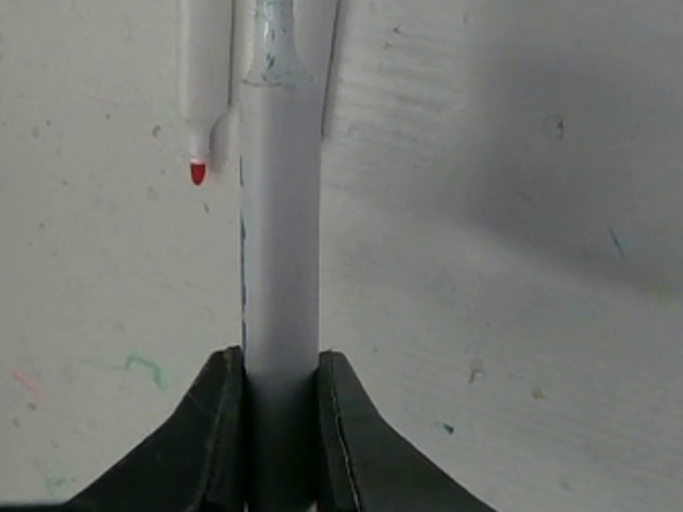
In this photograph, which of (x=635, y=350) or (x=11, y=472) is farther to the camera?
(x=11, y=472)

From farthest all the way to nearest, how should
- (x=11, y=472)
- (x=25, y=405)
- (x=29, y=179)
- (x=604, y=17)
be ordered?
(x=11, y=472), (x=25, y=405), (x=29, y=179), (x=604, y=17)

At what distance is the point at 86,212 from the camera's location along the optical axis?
22.9 centimetres

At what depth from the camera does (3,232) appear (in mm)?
248

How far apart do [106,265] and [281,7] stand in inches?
5.73

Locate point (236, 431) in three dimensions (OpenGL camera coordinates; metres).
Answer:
(-0.014, -0.024, -0.109)

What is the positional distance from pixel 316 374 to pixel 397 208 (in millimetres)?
70

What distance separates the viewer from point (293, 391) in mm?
121

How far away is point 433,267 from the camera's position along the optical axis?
0.19 meters

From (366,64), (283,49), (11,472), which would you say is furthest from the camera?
(11,472)

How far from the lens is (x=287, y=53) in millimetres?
109

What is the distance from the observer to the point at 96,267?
0.24 metres

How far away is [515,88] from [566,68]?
0.035 feet

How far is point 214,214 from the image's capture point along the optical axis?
209mm

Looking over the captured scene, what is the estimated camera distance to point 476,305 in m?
0.19

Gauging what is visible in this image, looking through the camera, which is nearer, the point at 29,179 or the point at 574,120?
the point at 574,120

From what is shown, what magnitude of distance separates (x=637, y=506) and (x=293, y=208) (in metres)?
0.13

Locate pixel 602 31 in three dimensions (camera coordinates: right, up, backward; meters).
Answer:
(0.049, 0.042, -0.151)

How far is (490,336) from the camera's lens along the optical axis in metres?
0.19

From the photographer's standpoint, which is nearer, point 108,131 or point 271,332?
point 271,332

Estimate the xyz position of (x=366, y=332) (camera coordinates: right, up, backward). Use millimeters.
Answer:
(6, -19, -206)

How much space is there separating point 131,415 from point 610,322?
157 millimetres

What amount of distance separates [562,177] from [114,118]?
11.6 centimetres
